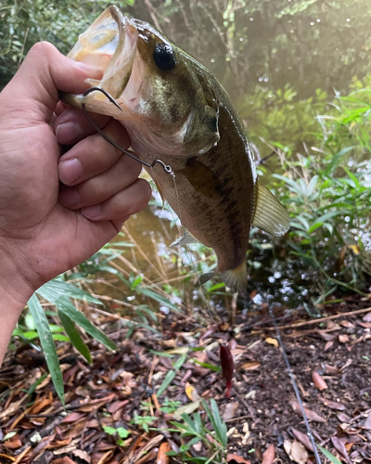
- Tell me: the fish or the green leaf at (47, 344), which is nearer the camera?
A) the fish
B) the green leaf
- A
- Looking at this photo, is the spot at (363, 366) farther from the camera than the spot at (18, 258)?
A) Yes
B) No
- A
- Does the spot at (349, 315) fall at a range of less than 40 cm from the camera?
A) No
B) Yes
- A
